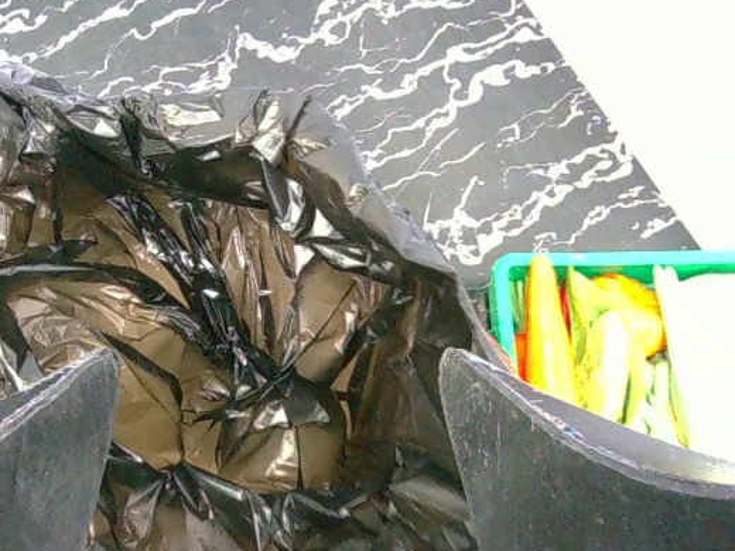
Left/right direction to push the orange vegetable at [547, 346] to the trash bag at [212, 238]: left.
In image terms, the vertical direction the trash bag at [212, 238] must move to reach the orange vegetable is down.
